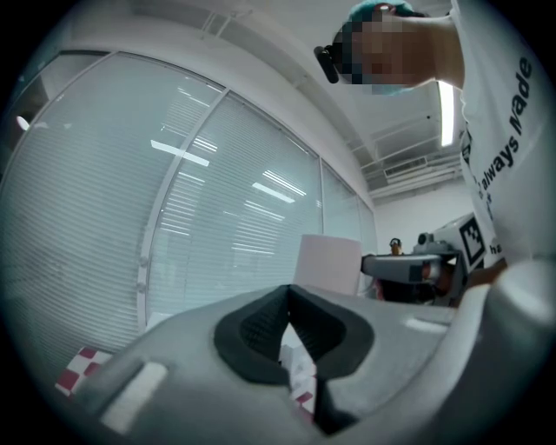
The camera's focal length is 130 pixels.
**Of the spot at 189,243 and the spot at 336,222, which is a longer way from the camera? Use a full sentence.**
Of the two, the spot at 189,243 and the spot at 336,222, the farther is the spot at 336,222.

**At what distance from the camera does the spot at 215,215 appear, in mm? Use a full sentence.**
Relative to the camera, the spot at 215,215 sits at a depth of 614 millimeters.

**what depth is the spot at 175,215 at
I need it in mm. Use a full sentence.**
From the viewpoint of this photo, the spot at 175,215 is 491 millimeters away.

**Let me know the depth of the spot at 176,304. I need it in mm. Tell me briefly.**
The camera depth at the spot at 176,304 is 409 millimeters.

